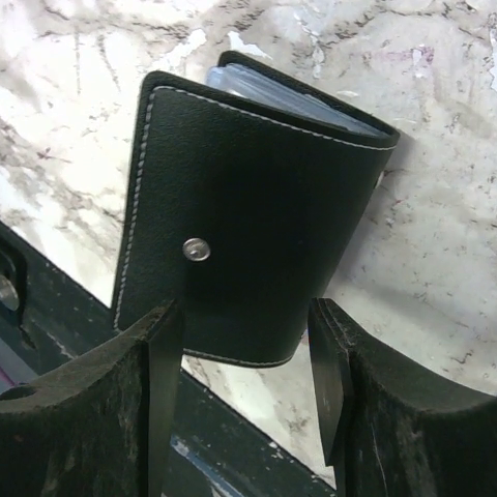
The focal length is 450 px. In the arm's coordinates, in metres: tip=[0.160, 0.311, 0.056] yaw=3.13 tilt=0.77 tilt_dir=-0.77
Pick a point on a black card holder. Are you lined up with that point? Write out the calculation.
Black card holder: pixel (254, 178)
Where the gripper would land if it went straight down: (265, 295)
Gap right in the image ≈ 0.002 m
Gap up in the image ≈ 0.044 m
Image right, in the arm's axes = (cos(yaw), sin(yaw)) = (cos(3.13), sin(3.13)) = (-1.000, 0.012)
Image up, in the arm's axes = (-sin(yaw), cos(yaw)) = (-0.012, -1.000)
Move = gap right × image right + gap up × image up = 0.002 × (-1.000, 0.012) + 0.044 × (-0.012, -1.000) = (-0.003, -0.044) m
New position = tip + move = (0.160, 0.311) + (-0.003, -0.044) = (0.157, 0.267) m
Distance to move = √((-0.003)² + (-0.044)²) = 0.044 m
Lined up (within 0.02 m)? 0.044 ≥ 0.02, so no
